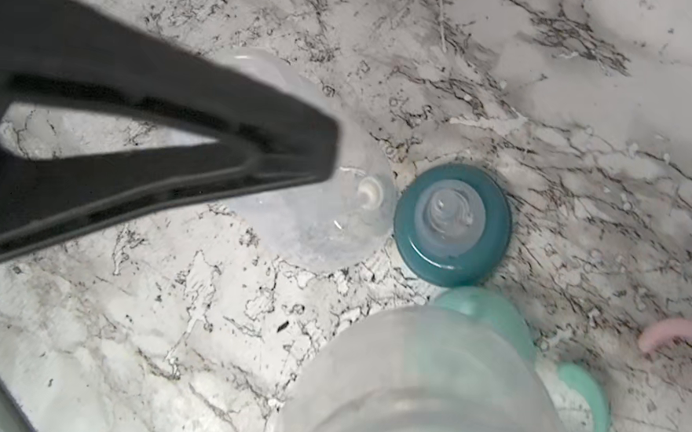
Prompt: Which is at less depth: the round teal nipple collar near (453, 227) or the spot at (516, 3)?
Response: The round teal nipple collar near (453, 227) is closer to the camera.

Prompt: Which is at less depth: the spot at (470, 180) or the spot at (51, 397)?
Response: The spot at (470, 180) is closer to the camera.

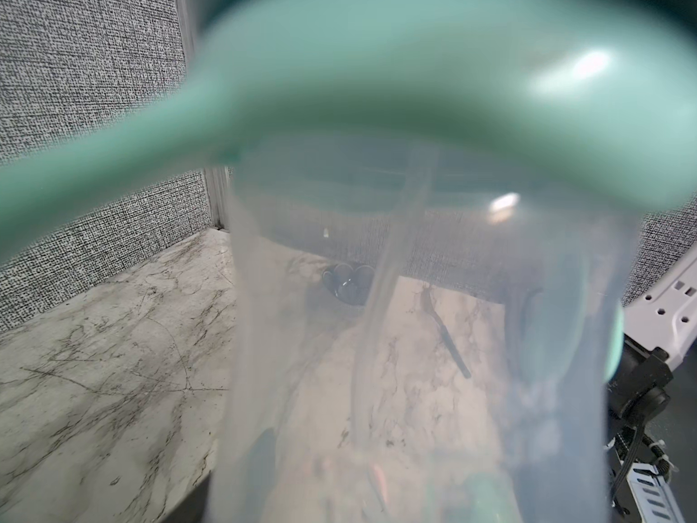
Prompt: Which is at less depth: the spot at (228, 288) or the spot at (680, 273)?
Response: The spot at (680, 273) is closer to the camera.

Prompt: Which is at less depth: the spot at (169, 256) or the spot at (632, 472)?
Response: The spot at (632, 472) is closer to the camera.

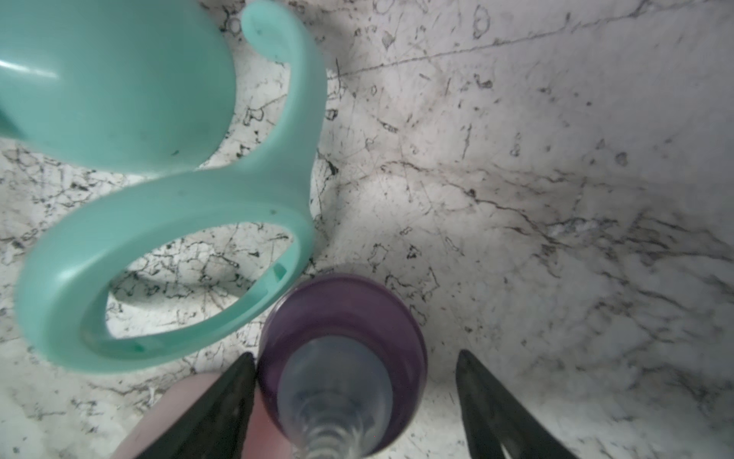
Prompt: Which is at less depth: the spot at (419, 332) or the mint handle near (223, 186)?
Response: The mint handle near (223, 186) is closer to the camera.

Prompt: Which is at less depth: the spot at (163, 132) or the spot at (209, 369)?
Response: The spot at (163, 132) is closer to the camera.

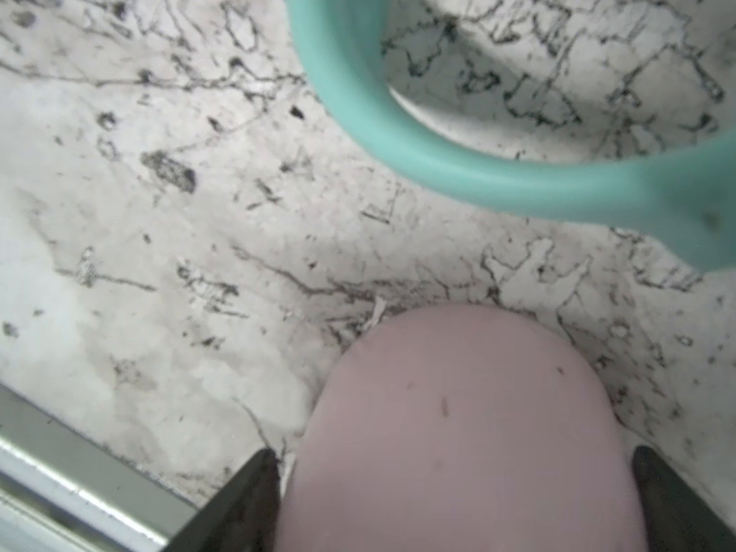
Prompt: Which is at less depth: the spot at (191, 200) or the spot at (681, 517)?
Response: The spot at (681, 517) is closer to the camera.

